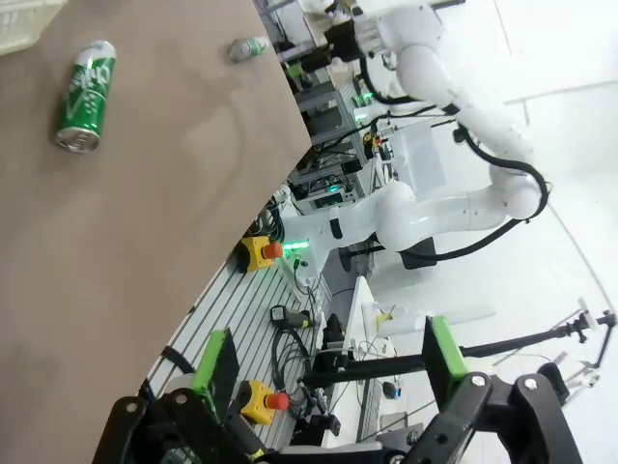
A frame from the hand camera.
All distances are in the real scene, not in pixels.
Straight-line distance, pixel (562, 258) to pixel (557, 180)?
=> 4.5 feet
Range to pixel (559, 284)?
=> 7.5 feet
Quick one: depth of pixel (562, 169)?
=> 10.6 feet
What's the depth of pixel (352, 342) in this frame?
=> 3.6 feet
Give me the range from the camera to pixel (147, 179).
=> 1.4 feet
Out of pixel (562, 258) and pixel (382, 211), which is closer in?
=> pixel (382, 211)
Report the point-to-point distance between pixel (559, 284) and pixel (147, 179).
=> 9.6 feet
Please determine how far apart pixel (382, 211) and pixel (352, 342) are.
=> 1.5 feet
